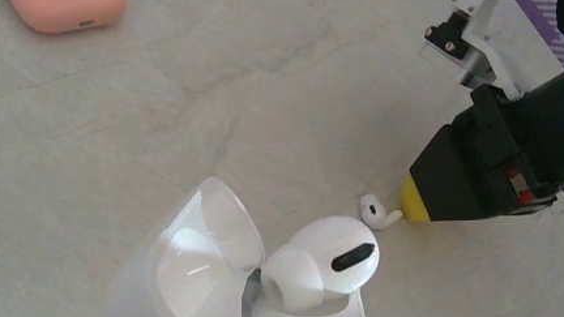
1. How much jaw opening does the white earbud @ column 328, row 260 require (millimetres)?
Approximately 14mm.
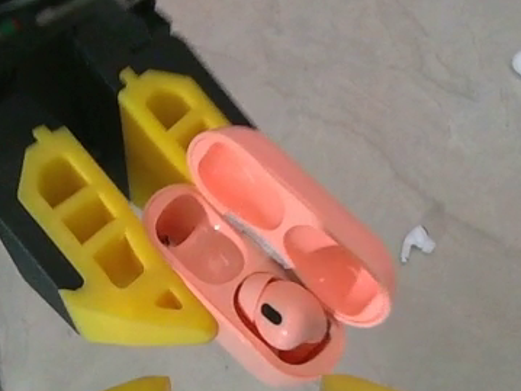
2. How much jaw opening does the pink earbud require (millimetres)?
Approximately 15mm.
